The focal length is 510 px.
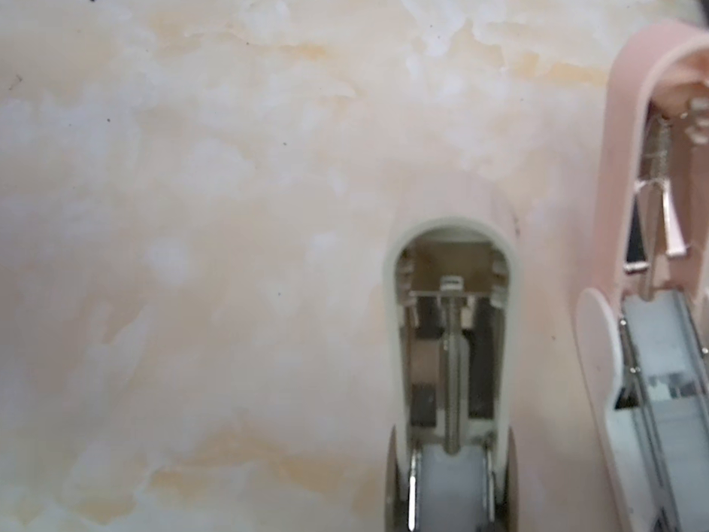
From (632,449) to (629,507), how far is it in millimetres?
12

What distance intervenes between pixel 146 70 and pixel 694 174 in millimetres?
182

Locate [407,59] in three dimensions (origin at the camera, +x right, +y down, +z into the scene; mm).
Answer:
(20, -70, 181)

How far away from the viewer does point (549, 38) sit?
17.5 cm

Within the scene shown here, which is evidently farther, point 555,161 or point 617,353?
point 555,161

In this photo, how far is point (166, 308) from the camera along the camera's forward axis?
0.157m

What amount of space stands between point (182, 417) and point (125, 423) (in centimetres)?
1.5

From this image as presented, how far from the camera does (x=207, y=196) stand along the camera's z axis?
17.1cm

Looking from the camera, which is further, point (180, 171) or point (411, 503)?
point (180, 171)

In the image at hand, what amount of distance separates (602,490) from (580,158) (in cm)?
9.3

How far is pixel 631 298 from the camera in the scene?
0.365ft

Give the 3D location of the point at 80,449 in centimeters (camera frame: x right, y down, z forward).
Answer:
(-6.8, 4.4, 14.4)

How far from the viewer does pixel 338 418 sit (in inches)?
5.32

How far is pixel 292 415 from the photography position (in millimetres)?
138

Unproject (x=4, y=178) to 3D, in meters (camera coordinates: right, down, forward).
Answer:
(-0.110, -0.026, 0.186)

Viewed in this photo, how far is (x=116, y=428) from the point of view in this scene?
0.145 metres

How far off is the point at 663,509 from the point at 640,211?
0.202 feet

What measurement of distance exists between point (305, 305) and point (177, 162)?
67 mm

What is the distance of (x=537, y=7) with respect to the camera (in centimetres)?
18.2

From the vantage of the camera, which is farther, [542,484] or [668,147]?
[542,484]

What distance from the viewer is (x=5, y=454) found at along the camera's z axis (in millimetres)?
148

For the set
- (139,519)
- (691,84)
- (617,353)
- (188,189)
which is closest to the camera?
(691,84)

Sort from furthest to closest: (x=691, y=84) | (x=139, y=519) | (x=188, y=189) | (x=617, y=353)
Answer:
(x=188, y=189)
(x=139, y=519)
(x=617, y=353)
(x=691, y=84)
